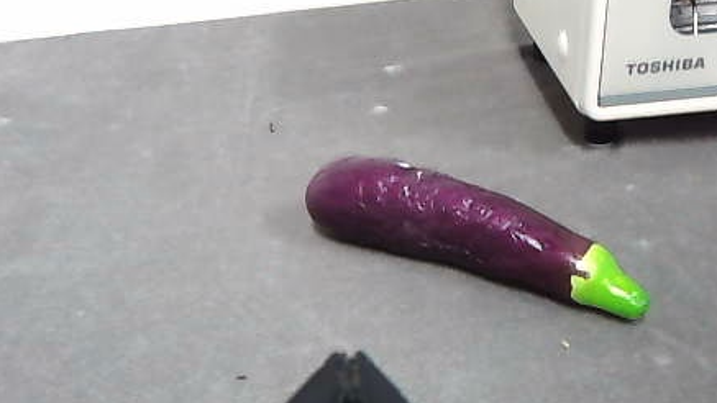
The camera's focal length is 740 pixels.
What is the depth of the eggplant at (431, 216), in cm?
35.6
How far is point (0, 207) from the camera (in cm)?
45.4
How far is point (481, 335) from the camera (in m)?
0.315
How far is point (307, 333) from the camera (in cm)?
32.8
